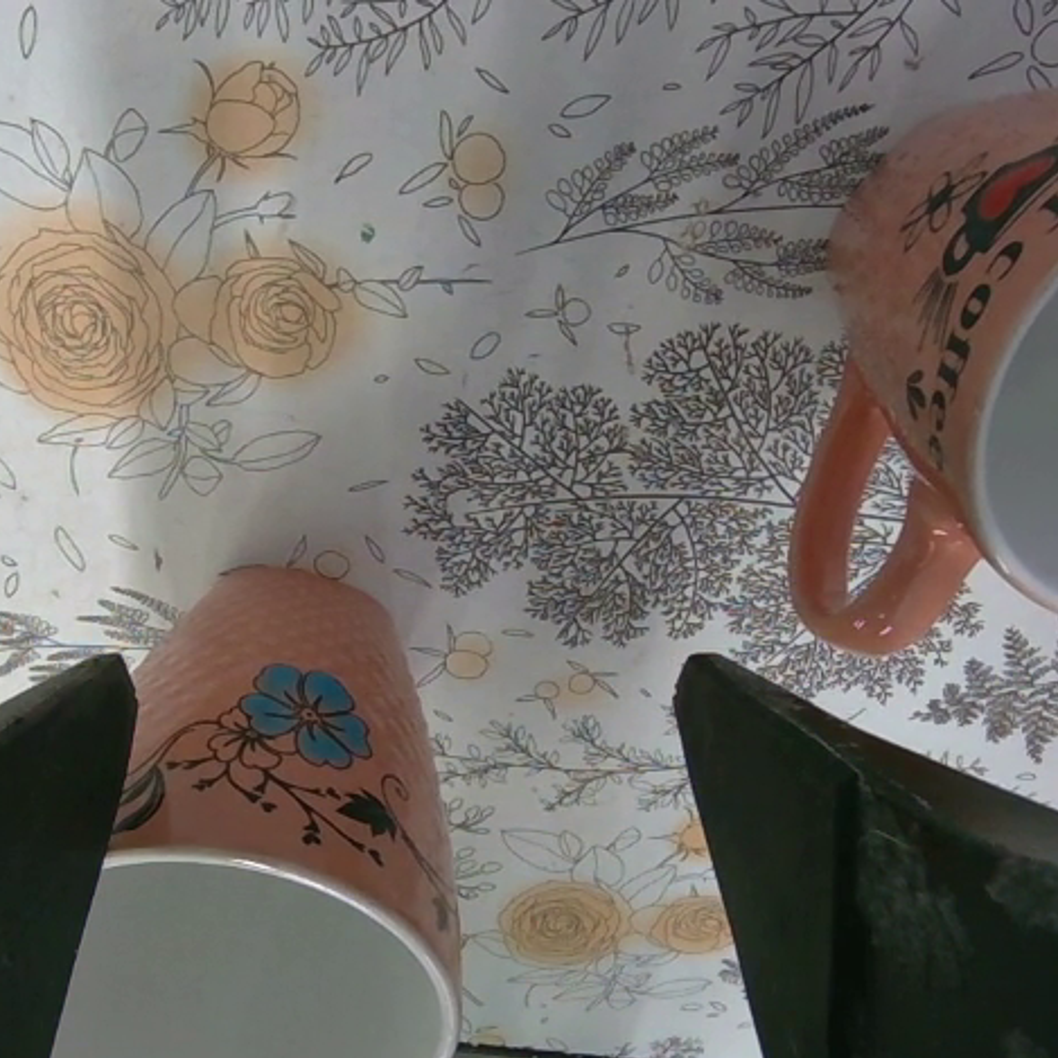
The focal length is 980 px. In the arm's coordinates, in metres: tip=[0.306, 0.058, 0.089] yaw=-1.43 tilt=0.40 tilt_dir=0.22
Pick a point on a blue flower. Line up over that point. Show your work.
Blue flower: at (314, 713)
Where the gripper would land: (419, 466)
Offset right in the picture ≈ -0.016 m
Offset up in the picture ≈ -0.020 m
Picture right, in the arm's axes = (cos(yaw), sin(yaw)) = (cos(-1.43), sin(-1.43)) = (0.140, -0.990)
Picture up, in the arm's axes = (-sin(yaw), cos(yaw)) = (0.990, 0.140)
Move = offset right × picture right + offset up × picture up = -0.016 × (0.140, -0.990) + (-0.020) × (0.990, 0.140) = (-0.022, 0.013) m
New position = tip + move = (0.306, 0.058) + (-0.022, 0.013) = (0.284, 0.071) m
Distance to move = √((-0.022)² + 0.013²) = 0.026 m
Lined up already (within 0.02 m)? 0.026 ≥ 0.02, so no
